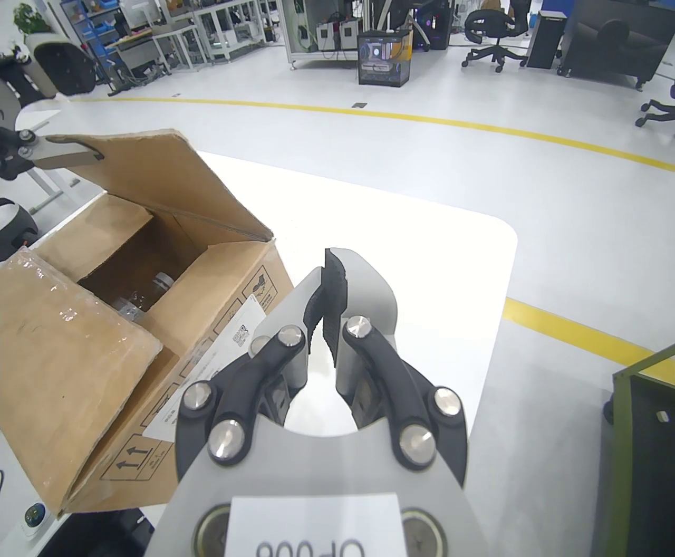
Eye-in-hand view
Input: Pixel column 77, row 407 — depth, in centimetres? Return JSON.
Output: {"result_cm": 16.3}
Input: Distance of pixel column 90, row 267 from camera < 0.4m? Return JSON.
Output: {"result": true}
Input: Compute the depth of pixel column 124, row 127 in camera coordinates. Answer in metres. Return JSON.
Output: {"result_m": 2.827}
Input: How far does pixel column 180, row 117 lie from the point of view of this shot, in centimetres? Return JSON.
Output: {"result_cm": 272.1}
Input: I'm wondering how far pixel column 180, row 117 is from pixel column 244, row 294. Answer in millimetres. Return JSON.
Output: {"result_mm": 3408}
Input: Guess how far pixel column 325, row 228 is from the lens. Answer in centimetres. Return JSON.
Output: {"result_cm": 47.8}
